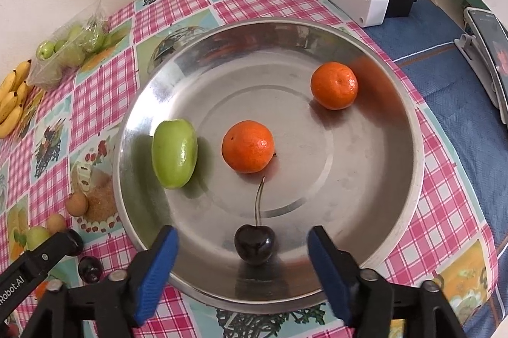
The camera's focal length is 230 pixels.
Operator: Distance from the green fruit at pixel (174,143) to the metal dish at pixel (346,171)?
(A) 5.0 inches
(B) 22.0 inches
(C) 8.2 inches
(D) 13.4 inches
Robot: A
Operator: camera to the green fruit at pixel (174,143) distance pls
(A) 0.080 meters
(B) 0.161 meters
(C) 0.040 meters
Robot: B
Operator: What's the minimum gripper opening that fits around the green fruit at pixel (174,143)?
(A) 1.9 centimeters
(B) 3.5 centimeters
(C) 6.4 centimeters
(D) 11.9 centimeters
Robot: B
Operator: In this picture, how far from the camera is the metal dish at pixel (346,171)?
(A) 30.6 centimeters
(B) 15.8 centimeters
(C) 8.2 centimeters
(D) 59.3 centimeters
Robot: B
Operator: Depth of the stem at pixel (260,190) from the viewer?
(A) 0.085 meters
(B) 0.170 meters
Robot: B
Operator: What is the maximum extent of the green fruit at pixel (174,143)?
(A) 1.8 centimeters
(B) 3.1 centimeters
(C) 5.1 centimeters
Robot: C
